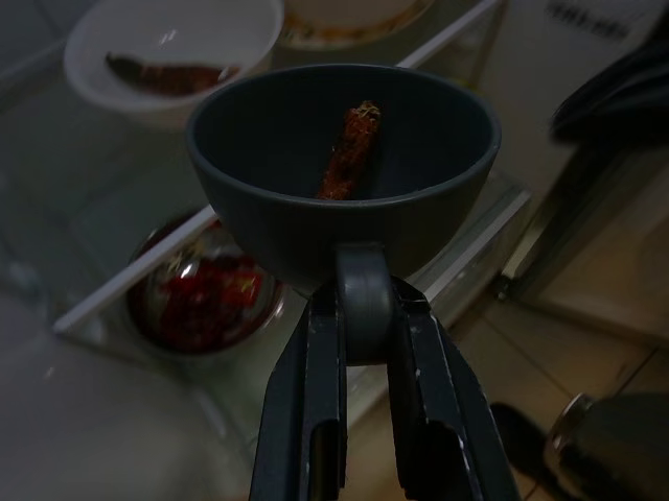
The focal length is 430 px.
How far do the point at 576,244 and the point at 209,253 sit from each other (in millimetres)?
470

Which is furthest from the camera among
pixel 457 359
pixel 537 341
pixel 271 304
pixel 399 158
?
pixel 537 341

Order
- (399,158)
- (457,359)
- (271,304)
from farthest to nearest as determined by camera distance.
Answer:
(271,304) > (399,158) > (457,359)

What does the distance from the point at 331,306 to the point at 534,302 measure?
2.576ft

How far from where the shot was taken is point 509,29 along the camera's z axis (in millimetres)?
424

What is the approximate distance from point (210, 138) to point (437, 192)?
0.256 ft

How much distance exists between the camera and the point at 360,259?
9.7cm

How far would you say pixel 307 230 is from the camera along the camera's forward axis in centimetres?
10.0

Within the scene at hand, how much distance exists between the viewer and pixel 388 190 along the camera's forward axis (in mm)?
171

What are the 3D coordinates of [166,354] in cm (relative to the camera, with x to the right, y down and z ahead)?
(-15.6, 9.6, 38.5)

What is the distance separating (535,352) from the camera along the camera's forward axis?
0.825 metres

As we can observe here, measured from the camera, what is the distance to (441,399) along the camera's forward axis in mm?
67

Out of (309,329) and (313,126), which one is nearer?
(309,329)

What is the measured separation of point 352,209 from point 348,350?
0.030 metres

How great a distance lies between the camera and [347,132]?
0.507 feet

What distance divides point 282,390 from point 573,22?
451 mm

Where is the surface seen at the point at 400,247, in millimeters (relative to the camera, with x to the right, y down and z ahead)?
(16, 0, 109)

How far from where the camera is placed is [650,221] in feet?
1.562

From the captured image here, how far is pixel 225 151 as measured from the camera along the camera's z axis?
0.478 ft

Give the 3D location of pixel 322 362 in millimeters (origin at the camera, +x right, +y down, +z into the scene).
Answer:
(-3, 19, 73)

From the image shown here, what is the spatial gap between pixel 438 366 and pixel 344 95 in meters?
0.118

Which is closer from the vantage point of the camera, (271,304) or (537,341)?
(271,304)
